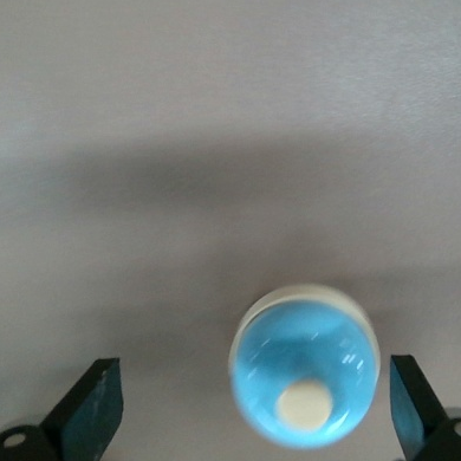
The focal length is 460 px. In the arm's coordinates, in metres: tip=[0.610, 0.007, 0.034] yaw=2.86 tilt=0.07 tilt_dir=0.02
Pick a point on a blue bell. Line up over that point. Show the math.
Blue bell: pixel (305, 368)
Going straight down, the gripper lands at: (258, 349)
Error right in the image ≈ 0.018 m
Error up in the image ≈ -0.005 m
Image right, in the arm's axes = (cos(yaw), sin(yaw)) = (cos(2.86), sin(2.86)) = (-0.961, 0.278)
Image up, in the arm's axes = (-sin(yaw), cos(yaw)) = (-0.278, -0.961)
Move = error right × image right + error up × image up = 0.018 × (-0.961, 0.278) + (-0.005) × (-0.278, -0.961) = (-0.016, 0.010) m
Target = tip + move = (0.610, 0.007) + (-0.016, 0.010) = (0.594, 0.017) m
Length of the move = √((-0.016)² + 0.010²) = 0.019 m
Lined up to begin with (within 0.02 m)? 0.019 < 0.02, so yes
